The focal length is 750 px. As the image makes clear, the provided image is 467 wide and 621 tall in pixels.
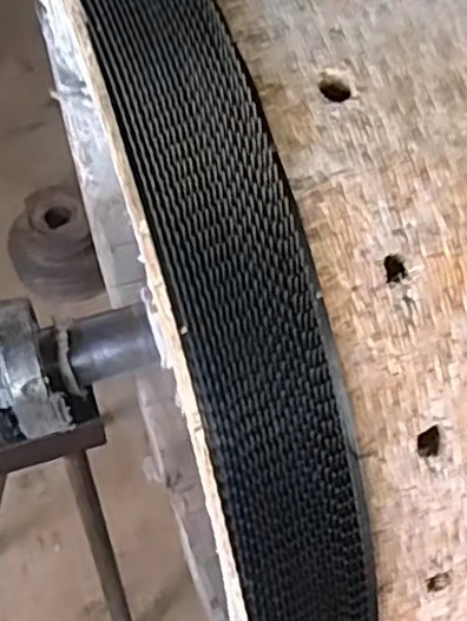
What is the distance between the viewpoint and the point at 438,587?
15.73 inches

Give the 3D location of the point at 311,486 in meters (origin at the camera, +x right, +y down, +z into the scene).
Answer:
(0.036, 0.079, 0.339)

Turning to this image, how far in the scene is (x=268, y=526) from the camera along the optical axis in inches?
13.38

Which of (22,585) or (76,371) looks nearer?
(76,371)

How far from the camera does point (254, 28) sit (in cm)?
36.9

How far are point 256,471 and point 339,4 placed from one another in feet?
0.774

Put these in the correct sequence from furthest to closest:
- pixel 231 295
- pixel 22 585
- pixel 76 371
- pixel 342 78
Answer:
pixel 22 585
pixel 76 371
pixel 342 78
pixel 231 295

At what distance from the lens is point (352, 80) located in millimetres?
361

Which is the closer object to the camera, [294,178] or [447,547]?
[294,178]

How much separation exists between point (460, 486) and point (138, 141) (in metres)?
0.225

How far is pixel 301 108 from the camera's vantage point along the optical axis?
0.352 m

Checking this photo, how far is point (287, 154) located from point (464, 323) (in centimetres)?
11.5

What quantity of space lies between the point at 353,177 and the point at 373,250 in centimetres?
3.5

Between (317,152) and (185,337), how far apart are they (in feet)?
0.349

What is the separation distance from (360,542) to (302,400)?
80 millimetres

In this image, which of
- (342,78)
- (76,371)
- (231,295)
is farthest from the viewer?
(76,371)

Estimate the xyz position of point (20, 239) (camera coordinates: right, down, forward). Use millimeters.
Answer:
(-304, -101, 1092)

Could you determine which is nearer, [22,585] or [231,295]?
[231,295]

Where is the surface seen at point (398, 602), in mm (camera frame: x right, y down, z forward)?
(86, 154, 392)

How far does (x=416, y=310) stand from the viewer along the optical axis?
34.7 cm

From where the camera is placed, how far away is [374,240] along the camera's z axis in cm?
34.4

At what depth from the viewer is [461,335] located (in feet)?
1.155

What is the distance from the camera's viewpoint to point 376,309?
343 mm
